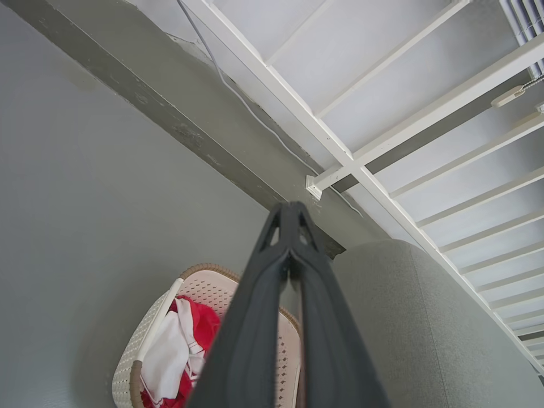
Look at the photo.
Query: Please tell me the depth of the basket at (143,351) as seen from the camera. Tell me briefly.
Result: It's roughly 32.3 cm from the lens.
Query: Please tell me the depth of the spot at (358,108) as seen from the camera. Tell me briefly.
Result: It's roughly 97.8 cm from the lens.
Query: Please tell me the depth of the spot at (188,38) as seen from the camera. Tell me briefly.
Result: It's roughly 79.9 cm from the lens.
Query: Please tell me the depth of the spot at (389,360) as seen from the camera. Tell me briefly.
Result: It's roughly 50.3 cm from the lens.
